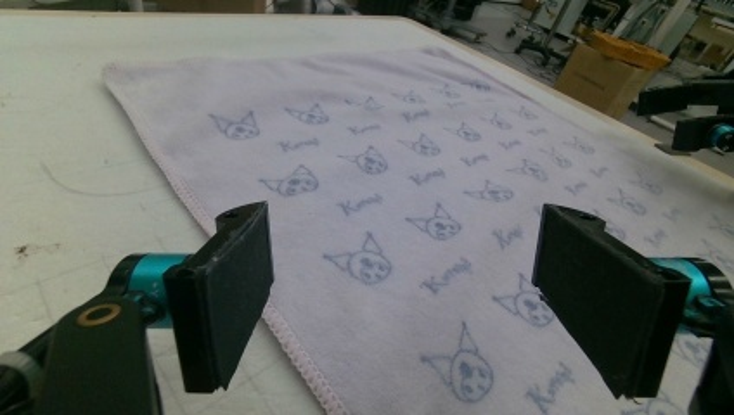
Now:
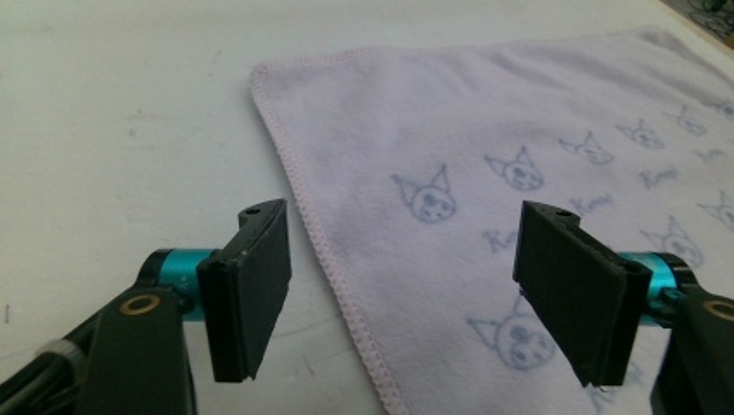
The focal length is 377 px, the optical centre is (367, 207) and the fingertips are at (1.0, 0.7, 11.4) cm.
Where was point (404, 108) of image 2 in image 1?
[229, 89]
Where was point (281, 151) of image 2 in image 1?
[129, 113]
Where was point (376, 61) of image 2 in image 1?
[206, 65]
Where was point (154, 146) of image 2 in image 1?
[23, 111]
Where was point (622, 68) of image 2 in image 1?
[402, 66]
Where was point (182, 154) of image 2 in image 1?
[47, 116]
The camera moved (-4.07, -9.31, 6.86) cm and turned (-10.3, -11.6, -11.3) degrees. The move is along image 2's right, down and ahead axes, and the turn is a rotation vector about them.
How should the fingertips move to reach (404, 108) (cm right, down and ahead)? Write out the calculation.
Same point in image 1: (229, 89)
Lens distortion: small
Without the rotation = (229, 89) rotated by (10.3, 11.6, 11.3) degrees = (336, -2)
Disparity in y = -2 - 108 = -110 px
Pixels from centre = -2 - 207 = -209 px
Depth = (focal length * move down - pixels from centre * move ahead) / disparity = (377 * (-9.31) - (-209) * 6.86) / (-110) = (-3509.87 - (-1433.74)) / (-110) = -2076.13 / (-110) = 18.9 cm
Right of the camera = (x - centre x) * depth / focal length = (404 - 367) * 18.9 / 377 = 1.9 cm
Down from the camera = (y - centre y) * depth / focal length = (108 - 207) * 18.9 / 377 = -5.0 cm
From the fingertips = (right, down, depth) - fingertips = (1.9, -5.0, 18.9) - (1.0, 0.7, 11.4) = (0.9, -5.7, 7.5) cm
Would the fingertips close on that exact spot? no
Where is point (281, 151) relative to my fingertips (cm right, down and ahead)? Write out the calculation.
Same point in image 1: (129, 113)
Lens distortion: small
Without the rotation = (129, 113) rotated by (10.3, 11.6, 11.3) degrees = (240, 13)
Disparity in y = 13 - 151 = -138 px
Pixels from centre = 13 - 207 = -194 px
Depth = (focal length * move down - pixels from centre * move ahead) / disparity = (377 * (-9.31) - (-194) * 6.86) / (-138) = (-3509.87 - (-1330.84)) / (-138) = -2179.03 / (-138) = 15.8 cm
Right of the camera = (x - centre x) * depth / focal length = (281 - 367) * 15.8 / 377 = -3.6 cm
Down from the camera = (y - centre y) * depth / focal length = (151 - 207) * 15.8 / 377 = -2.3 cm
From the fingertips = (right, down, depth) - fingertips = (-3.6, -2.3, 15.8) - (1.0, 0.7, 11.4) = (-4.6, -3.0, 4.4) cm
Would the fingertips close on that exact spot? no
